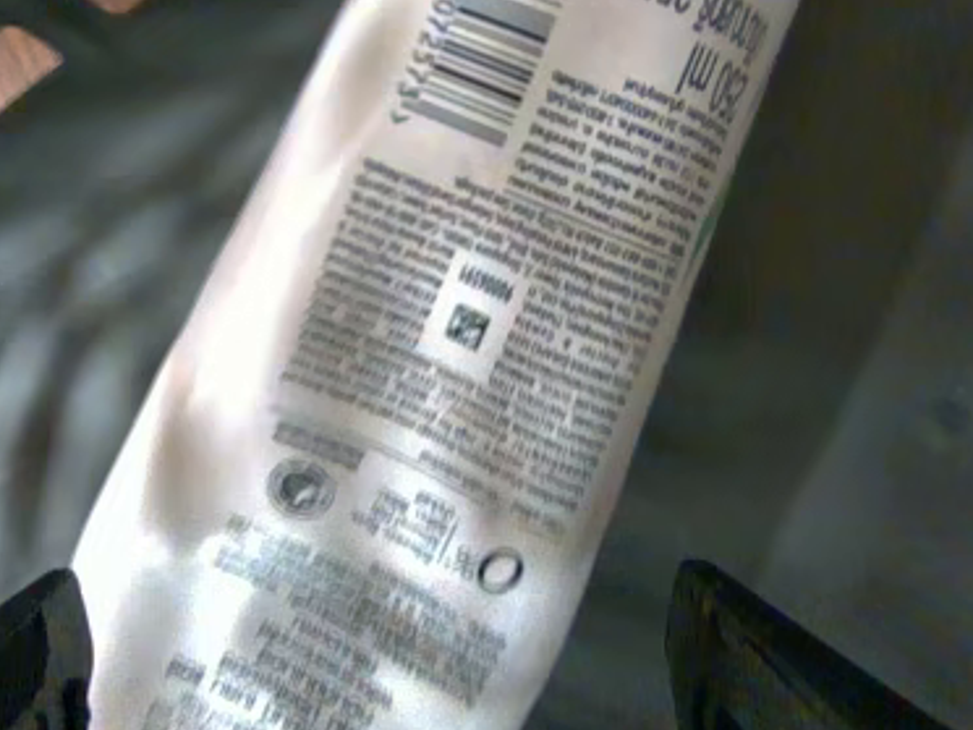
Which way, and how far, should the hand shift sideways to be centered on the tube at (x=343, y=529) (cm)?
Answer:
0.4 to the left
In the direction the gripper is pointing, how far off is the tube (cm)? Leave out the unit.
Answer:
1.1
